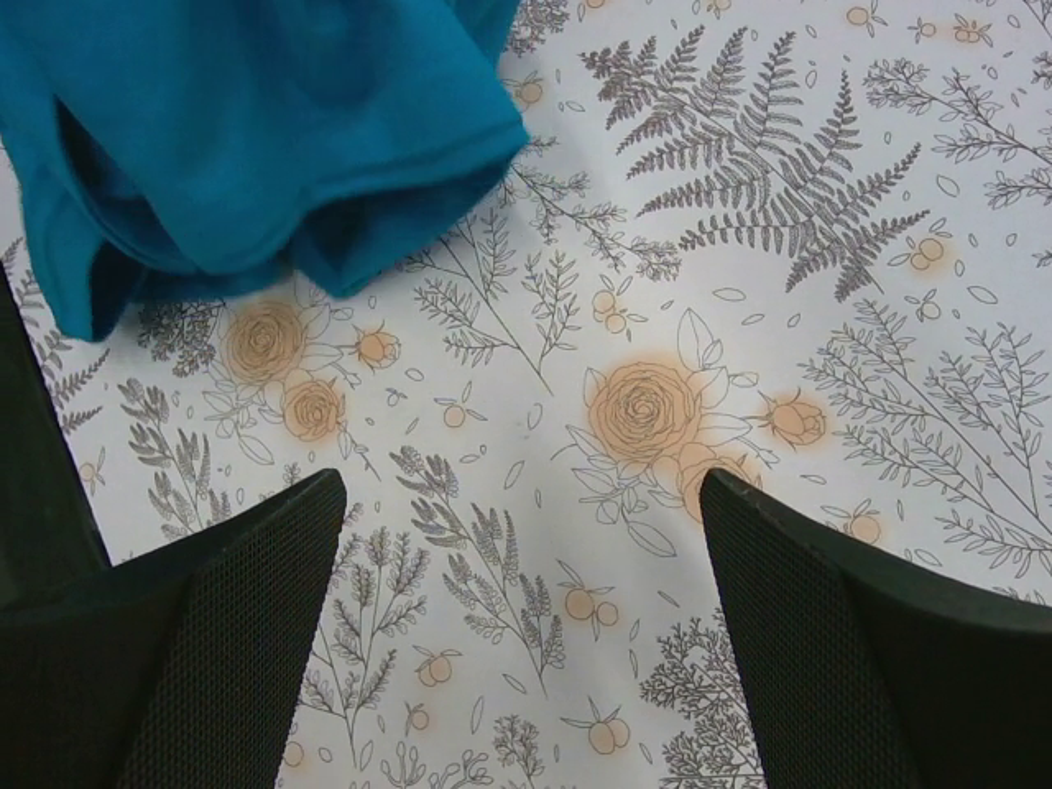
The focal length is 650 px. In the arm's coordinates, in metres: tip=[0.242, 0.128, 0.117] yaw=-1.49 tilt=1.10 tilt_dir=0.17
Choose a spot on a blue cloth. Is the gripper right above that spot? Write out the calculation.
Blue cloth: at (194, 143)
Spot straight below the gripper: (573, 510)
Error right in the picture ≈ -0.105 m
Error up in the picture ≈ 0.107 m
Picture right, in the arm's axes = (cos(yaw), sin(yaw)) = (cos(-1.49), sin(-1.49)) = (0.081, -0.997)
Picture up, in the arm's axes = (-sin(yaw), cos(yaw)) = (0.997, 0.081)
Move = error right * picture right + error up * picture up = -0.105 * (0.081, -0.997) + 0.107 * (0.997, 0.081) = (0.098, 0.113) m
New position = tip + move = (0.242, 0.128) + (0.098, 0.113) = (0.340, 0.241) m
Length of the move = sqrt(0.098^2 + 0.113^2) = 0.150 m
Lined up (within 0.02 m)? 0.150 >= 0.02, so no
